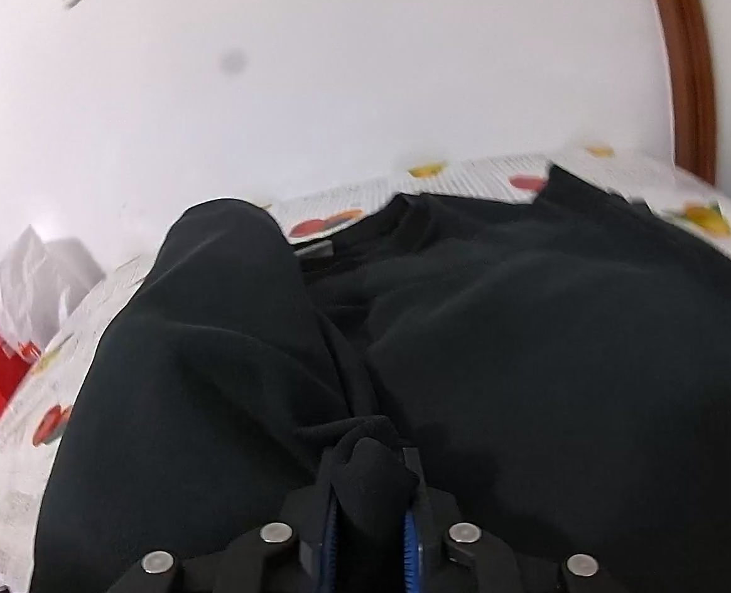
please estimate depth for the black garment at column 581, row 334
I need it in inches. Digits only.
6.2
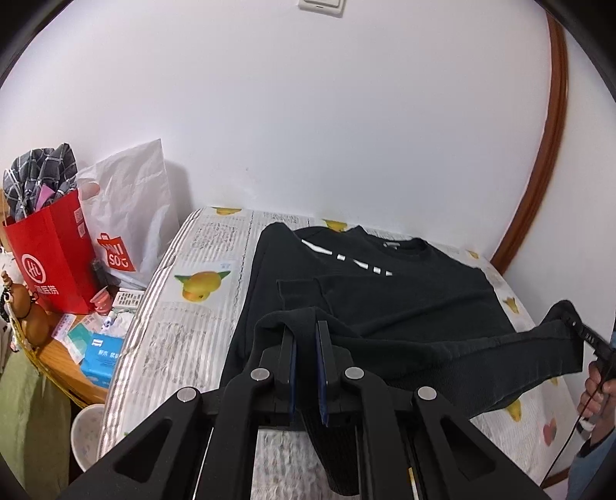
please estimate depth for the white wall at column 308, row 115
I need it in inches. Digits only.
15.3
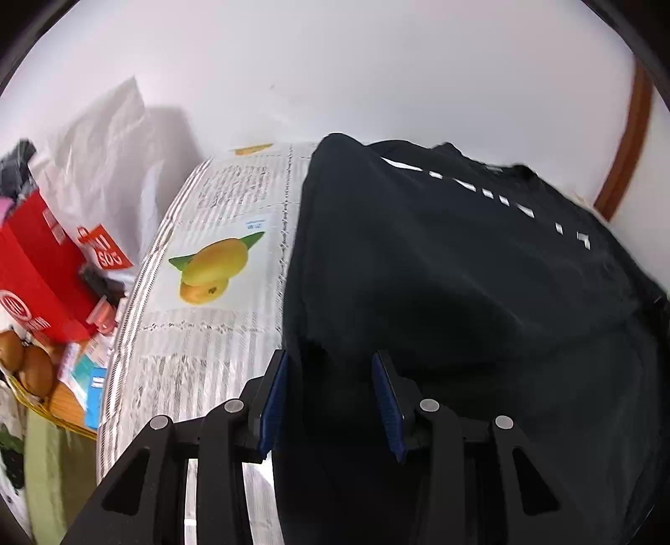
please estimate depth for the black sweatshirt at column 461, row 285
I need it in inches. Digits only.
6.2
